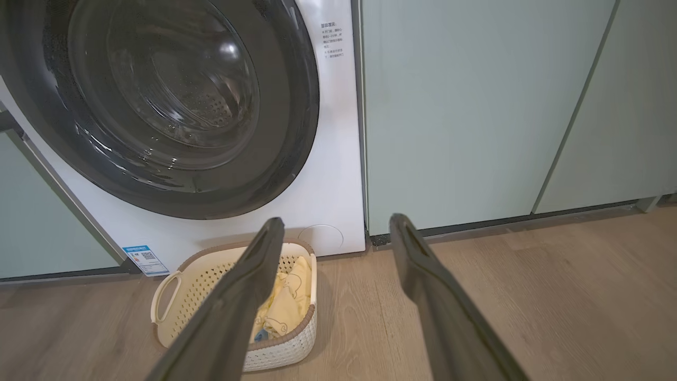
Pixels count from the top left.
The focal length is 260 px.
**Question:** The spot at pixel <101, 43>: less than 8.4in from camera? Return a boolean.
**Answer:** False

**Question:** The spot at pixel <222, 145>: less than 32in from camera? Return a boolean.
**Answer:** True

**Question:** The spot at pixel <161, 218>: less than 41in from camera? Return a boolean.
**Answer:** True

